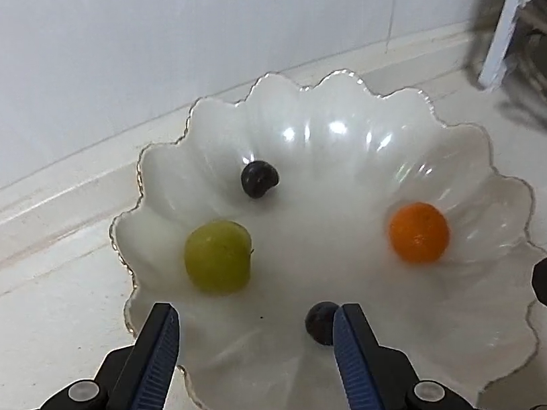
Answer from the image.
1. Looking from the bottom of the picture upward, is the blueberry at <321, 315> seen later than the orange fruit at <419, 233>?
no
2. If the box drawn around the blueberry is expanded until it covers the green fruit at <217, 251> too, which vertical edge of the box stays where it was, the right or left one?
right
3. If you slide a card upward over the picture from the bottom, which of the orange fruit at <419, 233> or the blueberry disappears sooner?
the blueberry
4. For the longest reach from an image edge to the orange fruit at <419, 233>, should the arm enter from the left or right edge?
left
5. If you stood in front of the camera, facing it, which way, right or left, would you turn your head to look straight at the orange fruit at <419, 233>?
left
